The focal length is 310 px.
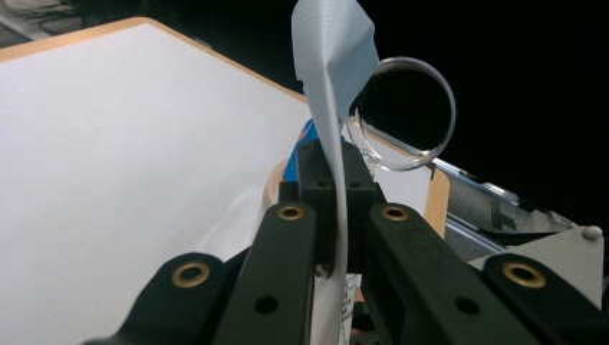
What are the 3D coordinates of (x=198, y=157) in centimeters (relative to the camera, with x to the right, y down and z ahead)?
(-11.4, -1.7, 33.8)

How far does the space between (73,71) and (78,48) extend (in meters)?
0.056

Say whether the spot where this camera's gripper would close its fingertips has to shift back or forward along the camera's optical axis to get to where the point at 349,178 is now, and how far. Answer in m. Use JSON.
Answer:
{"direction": "back", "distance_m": 0.018}

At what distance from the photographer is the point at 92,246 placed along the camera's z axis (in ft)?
0.797

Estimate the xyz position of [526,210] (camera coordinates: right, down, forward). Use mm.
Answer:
(1115, 190, 1554)

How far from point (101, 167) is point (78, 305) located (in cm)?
13.0

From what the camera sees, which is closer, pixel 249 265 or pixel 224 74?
pixel 249 265

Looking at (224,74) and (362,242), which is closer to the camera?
(362,242)

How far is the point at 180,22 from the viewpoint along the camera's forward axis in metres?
1.339

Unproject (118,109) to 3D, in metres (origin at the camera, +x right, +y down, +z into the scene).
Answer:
(-0.209, -0.071, 0.349)

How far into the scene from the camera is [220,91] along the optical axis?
42.9 cm

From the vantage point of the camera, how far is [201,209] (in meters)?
0.295

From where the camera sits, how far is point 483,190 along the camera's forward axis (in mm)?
1564

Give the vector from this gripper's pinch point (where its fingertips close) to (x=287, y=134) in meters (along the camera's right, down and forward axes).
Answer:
(-0.032, -0.052, 0.299)

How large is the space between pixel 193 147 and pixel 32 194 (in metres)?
0.143

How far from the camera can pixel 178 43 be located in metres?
0.483

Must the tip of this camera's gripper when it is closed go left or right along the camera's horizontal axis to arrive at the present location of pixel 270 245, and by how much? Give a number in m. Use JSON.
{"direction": "left", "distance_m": 0.017}

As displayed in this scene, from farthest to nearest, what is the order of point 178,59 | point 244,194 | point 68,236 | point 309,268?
point 178,59
point 244,194
point 68,236
point 309,268

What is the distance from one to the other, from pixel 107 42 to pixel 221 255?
1.190 feet

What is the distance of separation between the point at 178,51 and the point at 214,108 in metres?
0.143

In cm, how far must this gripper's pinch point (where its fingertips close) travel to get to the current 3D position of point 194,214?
21.3

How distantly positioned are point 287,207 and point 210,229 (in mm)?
222

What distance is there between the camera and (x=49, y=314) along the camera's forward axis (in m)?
0.206

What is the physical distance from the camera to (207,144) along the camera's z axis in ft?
1.160

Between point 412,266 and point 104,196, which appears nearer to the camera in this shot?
point 412,266

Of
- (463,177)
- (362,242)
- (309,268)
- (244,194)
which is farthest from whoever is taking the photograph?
(463,177)

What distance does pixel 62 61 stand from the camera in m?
0.378
